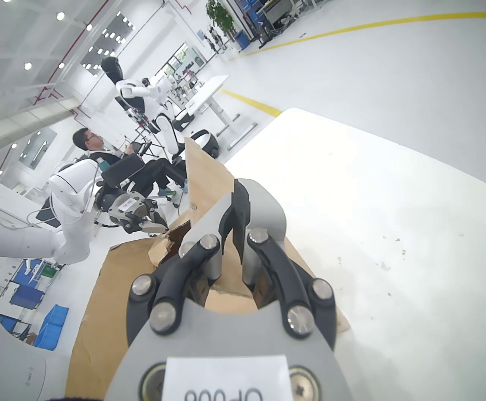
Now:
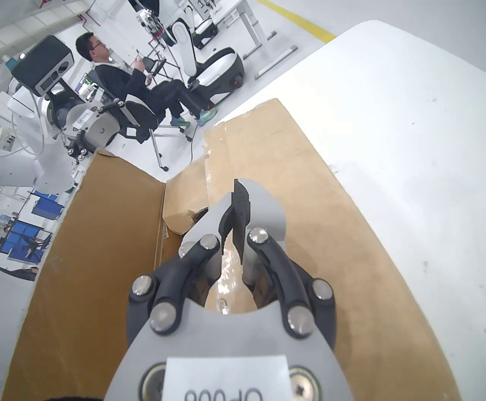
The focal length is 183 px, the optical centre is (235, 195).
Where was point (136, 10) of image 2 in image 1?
[125, 109]
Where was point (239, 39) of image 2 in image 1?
[211, 122]
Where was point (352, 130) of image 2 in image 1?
[285, 181]
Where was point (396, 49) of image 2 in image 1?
[305, 126]
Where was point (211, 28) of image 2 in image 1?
[188, 115]
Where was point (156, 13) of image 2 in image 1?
[142, 110]
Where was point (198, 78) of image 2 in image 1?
[180, 155]
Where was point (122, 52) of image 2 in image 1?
[111, 139]
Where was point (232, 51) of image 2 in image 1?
[206, 132]
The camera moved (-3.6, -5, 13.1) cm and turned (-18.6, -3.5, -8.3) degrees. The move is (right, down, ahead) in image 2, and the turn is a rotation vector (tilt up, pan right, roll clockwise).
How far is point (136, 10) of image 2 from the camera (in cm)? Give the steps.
Same point in image 1: (125, 109)
Lens distortion: too large to triangulate
Depth ≈ 138.3 cm
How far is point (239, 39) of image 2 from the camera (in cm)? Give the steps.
Same point in image 1: (211, 122)
Lens distortion: too large to triangulate
Depth ≈ 256.9 cm
